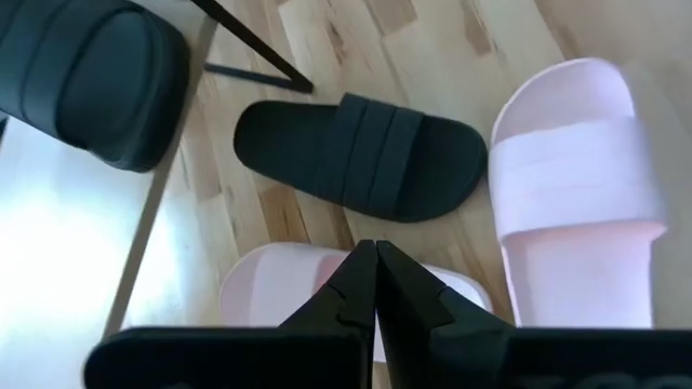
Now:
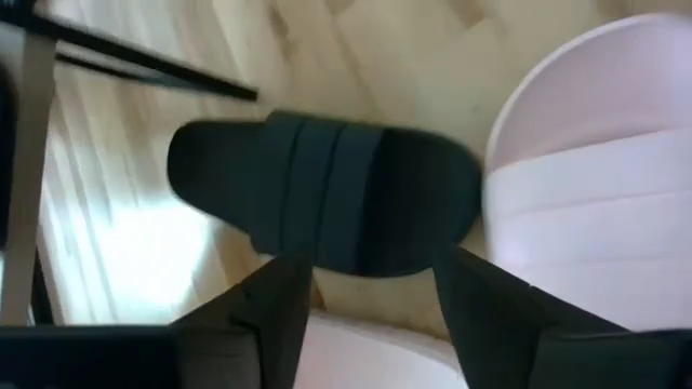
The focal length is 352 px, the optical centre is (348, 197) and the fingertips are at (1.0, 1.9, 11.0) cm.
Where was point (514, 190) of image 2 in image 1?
[513, 153]
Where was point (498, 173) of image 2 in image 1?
[502, 143]
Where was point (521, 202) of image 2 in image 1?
[518, 160]
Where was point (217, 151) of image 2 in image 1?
[281, 125]
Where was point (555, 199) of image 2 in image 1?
[539, 158]
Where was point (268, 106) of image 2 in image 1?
[322, 95]
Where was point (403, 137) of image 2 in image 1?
[435, 121]
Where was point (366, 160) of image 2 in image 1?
[412, 132]
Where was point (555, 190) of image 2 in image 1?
[539, 152]
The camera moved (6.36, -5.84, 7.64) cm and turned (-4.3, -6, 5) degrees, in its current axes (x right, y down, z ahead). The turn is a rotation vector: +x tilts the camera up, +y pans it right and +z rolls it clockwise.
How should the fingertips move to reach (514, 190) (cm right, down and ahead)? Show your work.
In image 1: (513, 153)
Lens distortion: small
With the camera's turn undone = (513, 153) rotated by (4.3, 6, -5) degrees = (557, 106)
Shift in y = 106 − 190 = -84 px
Pixels from centre = 106 − 197 = -91 px
Depth = (focal length × move down − pixels from centre × move ahead) ÷ shift = (352 × (-5.84) − (-91) × 7.64) ÷ (-84) = (-2055.68 − (-695.24)) ÷ (-84) = -1360.44 ÷ (-84) = 16.2 cm
Right of the camera = (x − centre x) × depth ÷ focal length = (514 − 348) × 16.2 ÷ 352 = 7.6 cm
Down from the camera = (y − centre y) × depth ÷ focal length = (190 − 197) × 16.2 ÷ 352 = -0.3 cm
Offset = (right, down, depth) − fingertips = (7.6, -0.3, 16.2) − (1.0, 1.9, 11.0) = (6.6, -2.2, 5.2) cm
Between the fingers? no
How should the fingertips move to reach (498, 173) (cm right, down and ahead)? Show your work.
In image 1: (502, 143)
Lens distortion: small
With the camera's turn undone = (502, 143) rotated by (4.3, 6, -5) degrees = (544, 96)
Shift in y = 96 − 173 = -77 px
Pixels from centre = 96 − 197 = -101 px
Depth = (focal length × move down − pixels from centre × move ahead) ÷ shift = (352 × (-5.84) − (-101) × 7.64) ÷ (-77) = (-2055.68 − (-771.64)) ÷ (-77) = -1284.04 ÷ (-77) = 16.7 cm
Right of the camera ≈ 7.3 cm
Down from the camera ≈ -1.2 cm
Offset = (right, down, depth) − fingertips = (7.3, -1.2, 16.7) − (1.0, 1.9, 11.0) = (6.3, -3.1, 5.7) cm
Between the fingers? no
